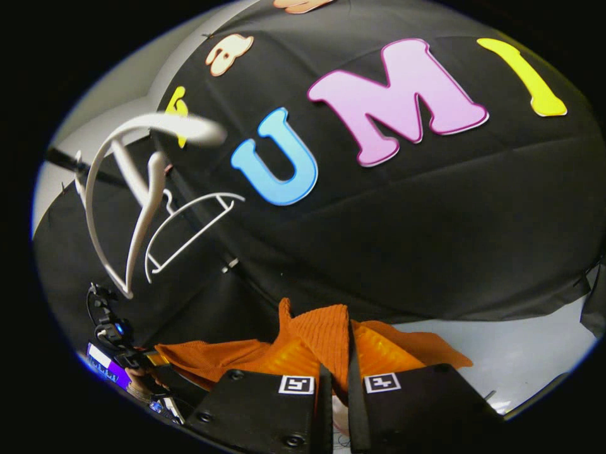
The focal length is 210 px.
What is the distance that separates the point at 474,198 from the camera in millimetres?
340

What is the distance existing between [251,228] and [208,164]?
0.368 metres

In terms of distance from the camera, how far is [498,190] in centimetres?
28.8

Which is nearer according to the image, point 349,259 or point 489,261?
point 489,261

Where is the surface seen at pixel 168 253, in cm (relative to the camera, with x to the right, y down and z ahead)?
(-76.9, 16.1, 94.7)

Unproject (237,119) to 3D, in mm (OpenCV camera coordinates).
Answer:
(-226, -392, 544)

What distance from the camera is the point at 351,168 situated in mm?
473

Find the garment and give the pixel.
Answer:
(210, 357)

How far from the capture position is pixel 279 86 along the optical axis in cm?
41.6

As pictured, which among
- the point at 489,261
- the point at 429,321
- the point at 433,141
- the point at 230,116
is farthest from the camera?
the point at 429,321

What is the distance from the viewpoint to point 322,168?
51.4 cm

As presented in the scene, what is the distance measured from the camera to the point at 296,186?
59.5 centimetres

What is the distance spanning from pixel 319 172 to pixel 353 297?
28.38 inches

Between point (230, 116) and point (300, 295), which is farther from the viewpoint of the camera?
point (300, 295)

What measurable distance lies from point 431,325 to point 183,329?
5.029 feet

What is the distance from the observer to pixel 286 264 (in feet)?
3.187

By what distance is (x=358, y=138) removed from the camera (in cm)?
41.5

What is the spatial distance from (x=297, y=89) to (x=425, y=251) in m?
0.629
